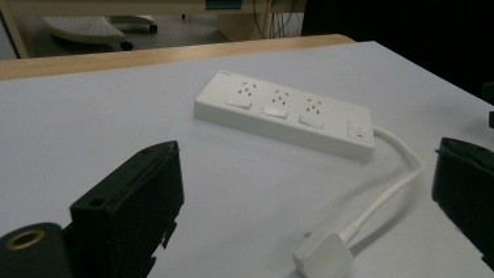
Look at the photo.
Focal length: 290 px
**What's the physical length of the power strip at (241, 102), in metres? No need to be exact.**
0.21 metres

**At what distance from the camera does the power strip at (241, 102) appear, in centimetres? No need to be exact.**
34 centimetres

